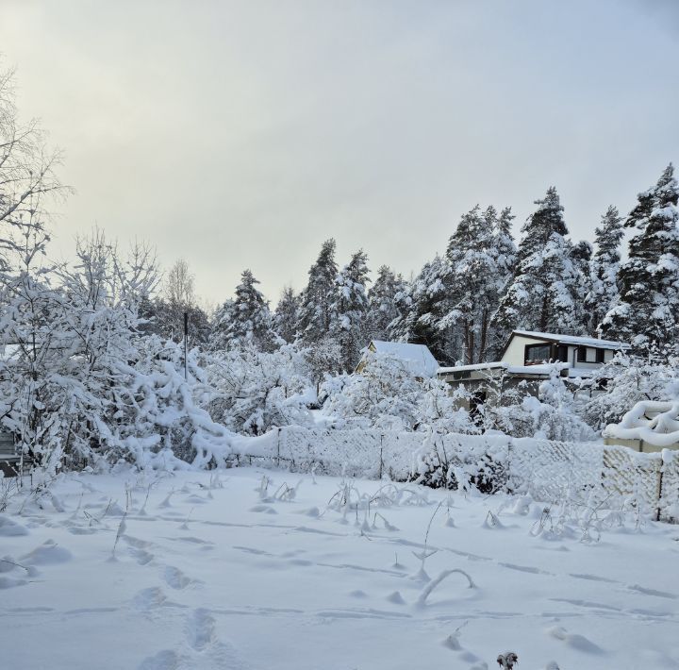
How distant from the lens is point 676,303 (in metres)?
27.3

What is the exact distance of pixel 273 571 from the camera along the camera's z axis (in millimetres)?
4082

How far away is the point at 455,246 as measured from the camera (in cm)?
3888

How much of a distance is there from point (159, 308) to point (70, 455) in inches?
1086

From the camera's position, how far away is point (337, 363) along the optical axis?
3825 centimetres

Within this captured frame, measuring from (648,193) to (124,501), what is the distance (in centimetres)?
3244

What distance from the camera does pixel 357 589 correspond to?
3.70 m

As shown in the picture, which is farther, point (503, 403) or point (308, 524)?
point (503, 403)

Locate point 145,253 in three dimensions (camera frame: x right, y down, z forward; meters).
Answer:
(-4.85, -2.04, 12.52)

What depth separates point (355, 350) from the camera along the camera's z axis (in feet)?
134

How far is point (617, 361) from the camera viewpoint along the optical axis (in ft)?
62.6

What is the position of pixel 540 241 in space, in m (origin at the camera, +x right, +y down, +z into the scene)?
(14.00, -6.53, 34.78)

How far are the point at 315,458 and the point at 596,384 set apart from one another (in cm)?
1097

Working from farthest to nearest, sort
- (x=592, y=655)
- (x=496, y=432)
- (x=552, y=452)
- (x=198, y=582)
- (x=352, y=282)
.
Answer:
(x=352, y=282) > (x=496, y=432) > (x=552, y=452) > (x=198, y=582) > (x=592, y=655)

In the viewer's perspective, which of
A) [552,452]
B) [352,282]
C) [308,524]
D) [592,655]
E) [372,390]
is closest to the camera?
[592,655]

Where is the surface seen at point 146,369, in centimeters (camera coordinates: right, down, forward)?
(-466, 83, 1209)

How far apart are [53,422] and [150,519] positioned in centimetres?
465

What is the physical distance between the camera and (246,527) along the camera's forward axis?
5.66 metres

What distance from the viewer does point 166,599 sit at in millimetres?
3264

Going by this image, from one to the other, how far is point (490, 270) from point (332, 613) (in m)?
36.2

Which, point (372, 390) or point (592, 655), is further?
point (372, 390)

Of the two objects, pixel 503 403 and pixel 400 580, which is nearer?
pixel 400 580

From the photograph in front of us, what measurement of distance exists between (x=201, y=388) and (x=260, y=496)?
7.32 m
